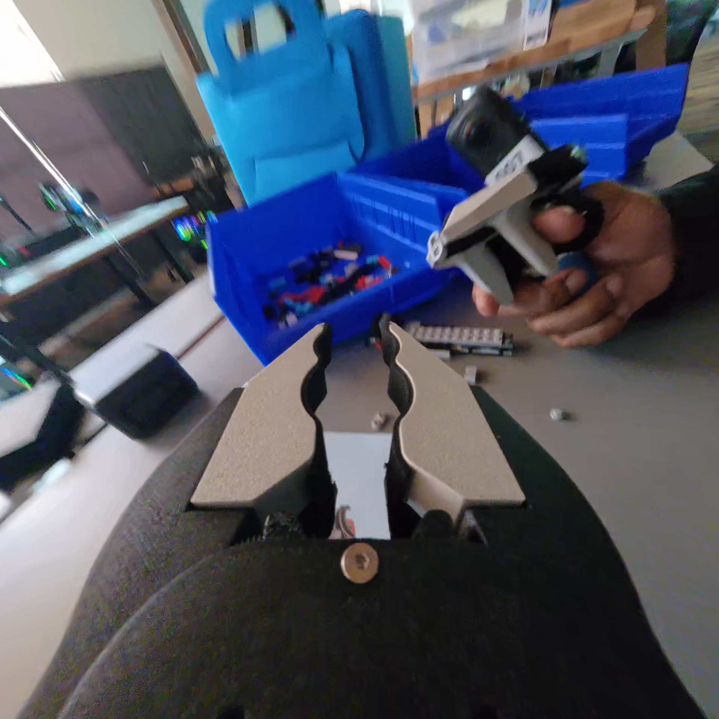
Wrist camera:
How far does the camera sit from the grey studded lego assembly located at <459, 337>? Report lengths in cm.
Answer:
26.2 cm
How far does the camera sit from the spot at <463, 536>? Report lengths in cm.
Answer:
6.5 cm
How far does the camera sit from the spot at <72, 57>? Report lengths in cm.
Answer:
290.4 cm
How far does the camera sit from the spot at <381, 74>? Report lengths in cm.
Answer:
42.9 cm
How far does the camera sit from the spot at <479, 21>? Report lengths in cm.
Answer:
115.8 cm
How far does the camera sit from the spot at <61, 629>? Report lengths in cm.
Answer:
18.5 cm
